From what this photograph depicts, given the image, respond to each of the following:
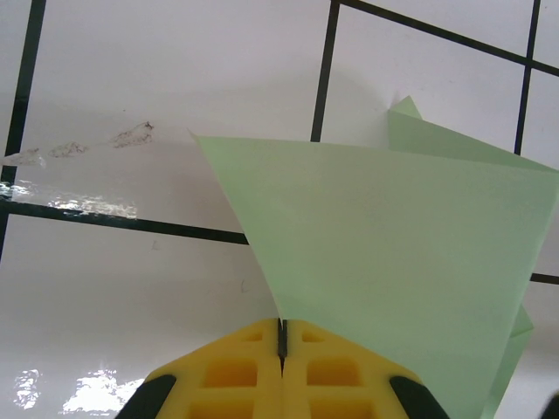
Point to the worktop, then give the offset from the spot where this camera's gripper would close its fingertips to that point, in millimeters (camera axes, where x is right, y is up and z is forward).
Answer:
(175, 71), offset (-37, 84, 27)

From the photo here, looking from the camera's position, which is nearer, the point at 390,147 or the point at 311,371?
the point at 311,371

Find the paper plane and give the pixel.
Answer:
(393, 263)

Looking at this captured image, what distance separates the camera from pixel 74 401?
0.114 meters

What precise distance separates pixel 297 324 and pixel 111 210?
2.90 inches

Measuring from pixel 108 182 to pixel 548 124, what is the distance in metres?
0.196

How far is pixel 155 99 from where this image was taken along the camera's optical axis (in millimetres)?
120

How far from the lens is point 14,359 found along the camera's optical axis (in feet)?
0.358

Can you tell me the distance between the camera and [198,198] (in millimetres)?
123

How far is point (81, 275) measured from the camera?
11.4 cm

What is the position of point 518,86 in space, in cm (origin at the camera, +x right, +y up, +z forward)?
(11.3, 5.8, 16.0)

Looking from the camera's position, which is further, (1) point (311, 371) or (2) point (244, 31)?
(2) point (244, 31)

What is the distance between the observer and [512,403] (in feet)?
0.526

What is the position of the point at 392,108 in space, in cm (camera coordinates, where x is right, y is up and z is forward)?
(4.8, 4.3, 14.3)

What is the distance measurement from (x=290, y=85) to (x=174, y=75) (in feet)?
0.140

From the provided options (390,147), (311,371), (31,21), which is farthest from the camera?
(390,147)

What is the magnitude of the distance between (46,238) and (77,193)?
17mm

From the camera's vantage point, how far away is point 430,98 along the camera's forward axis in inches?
5.83

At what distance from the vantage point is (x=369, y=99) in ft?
0.462
